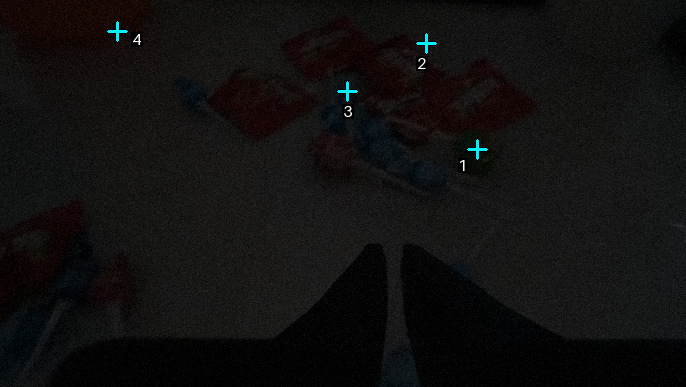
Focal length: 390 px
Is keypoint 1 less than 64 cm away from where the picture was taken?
yes
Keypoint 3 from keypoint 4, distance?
27.1 cm
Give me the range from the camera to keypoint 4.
40.8 cm
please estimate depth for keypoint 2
39.1 cm
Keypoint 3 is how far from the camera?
31.2 cm
